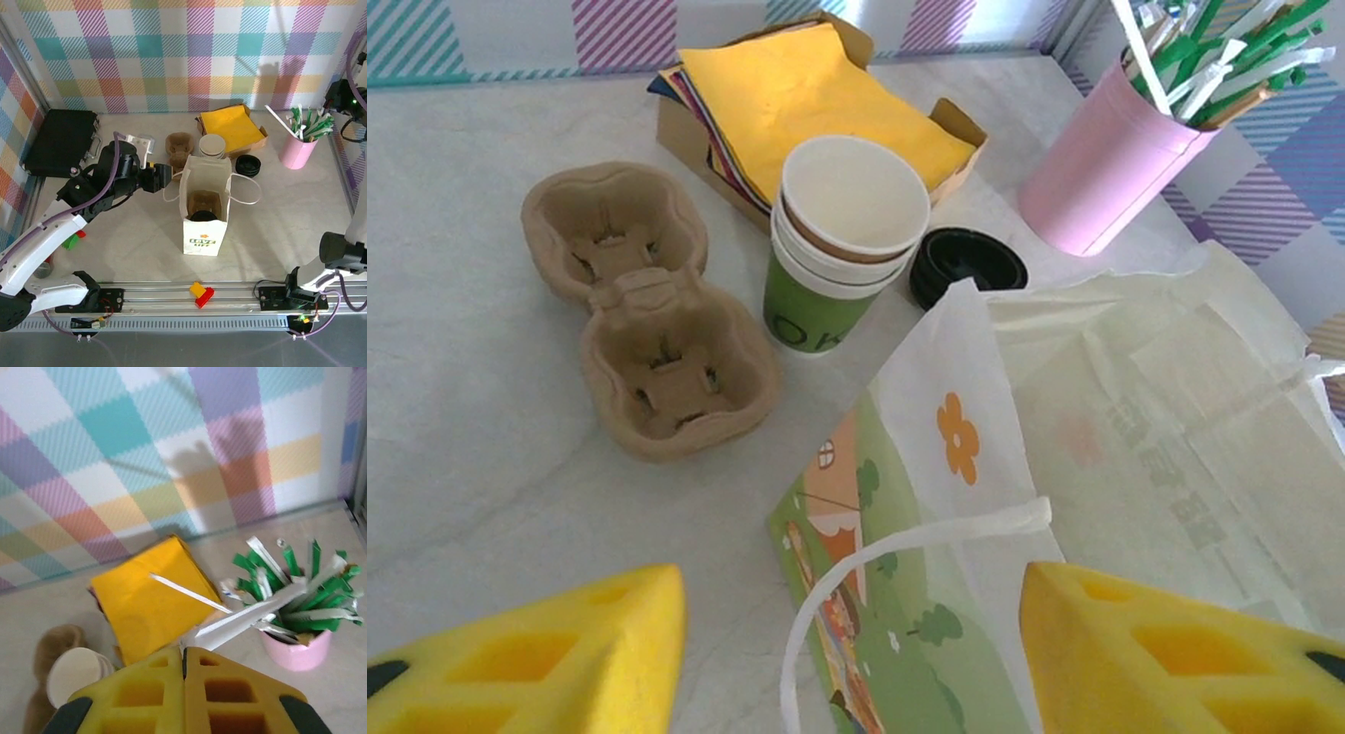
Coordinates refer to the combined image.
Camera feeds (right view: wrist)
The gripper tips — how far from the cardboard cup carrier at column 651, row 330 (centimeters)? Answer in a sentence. The gap is 31.3 centimeters.
